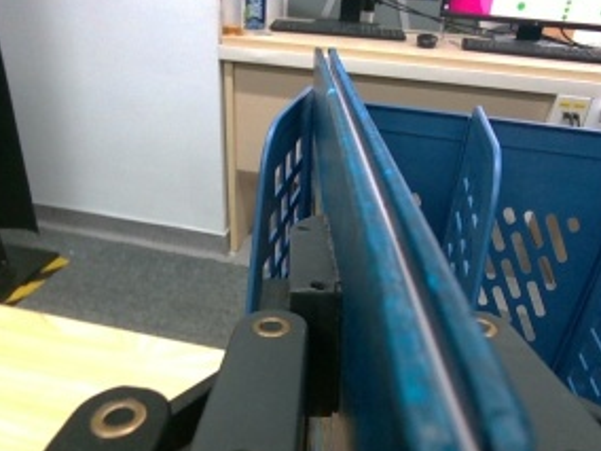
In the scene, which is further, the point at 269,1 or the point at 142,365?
the point at 269,1

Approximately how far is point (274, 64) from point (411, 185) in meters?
1.15

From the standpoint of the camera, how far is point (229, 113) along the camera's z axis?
1.41 meters

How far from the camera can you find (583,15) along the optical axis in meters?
1.37

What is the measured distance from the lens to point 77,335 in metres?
0.45

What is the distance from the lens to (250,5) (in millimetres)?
1371

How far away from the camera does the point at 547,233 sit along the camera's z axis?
0.24 m

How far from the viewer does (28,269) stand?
1484 millimetres

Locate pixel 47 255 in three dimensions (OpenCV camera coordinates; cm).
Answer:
(-85.8, 10.1, 155.6)

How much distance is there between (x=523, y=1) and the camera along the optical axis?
4.614 feet

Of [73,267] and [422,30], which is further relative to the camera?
[422,30]

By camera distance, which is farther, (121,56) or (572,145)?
(121,56)

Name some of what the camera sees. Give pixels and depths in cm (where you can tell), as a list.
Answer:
- pale desk (496,66): 123.0 cm
- perforated divider (477,193)

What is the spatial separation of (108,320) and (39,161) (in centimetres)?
71.0

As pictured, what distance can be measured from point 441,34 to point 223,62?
0.73 m

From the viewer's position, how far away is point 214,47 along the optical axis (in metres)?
1.32

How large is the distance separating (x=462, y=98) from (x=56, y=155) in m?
1.35

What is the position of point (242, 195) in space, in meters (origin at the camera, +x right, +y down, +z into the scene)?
(-0.201, -0.102, 1.588)
